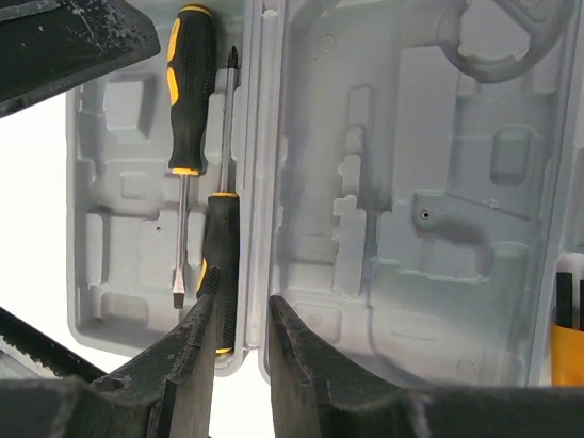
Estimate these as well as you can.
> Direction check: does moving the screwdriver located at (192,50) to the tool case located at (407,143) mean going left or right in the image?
right
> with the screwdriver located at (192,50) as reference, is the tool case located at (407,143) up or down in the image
down
